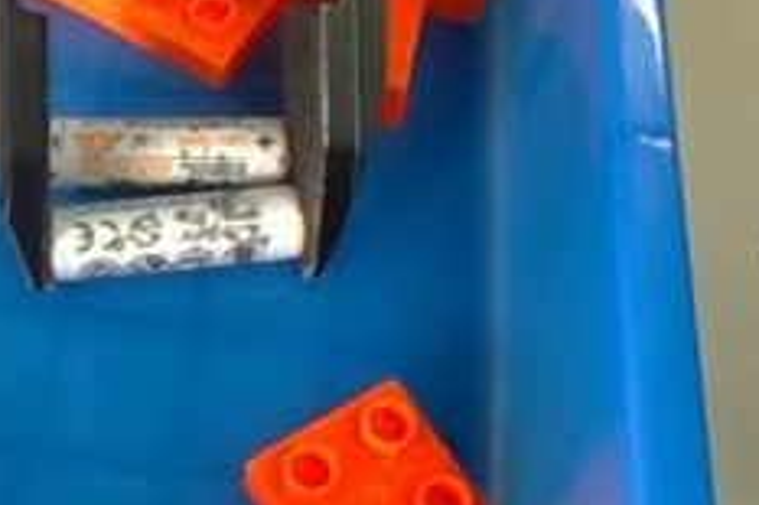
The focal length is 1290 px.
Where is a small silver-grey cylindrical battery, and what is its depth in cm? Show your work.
Position in the image: (148, 236)
Opposite edges: (53, 244), (303, 221)
Span in pixels = √((303 - 53)² + (244 - 221)²) = 251 px
Physical span ≈ 4.4 cm
Distance from the camera = focal length · physical span / span in pixels = 1290 · 4.4 / 251 = 22.6 cm
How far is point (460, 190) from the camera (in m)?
0.242
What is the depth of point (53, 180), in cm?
23.3
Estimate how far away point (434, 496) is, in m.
0.200
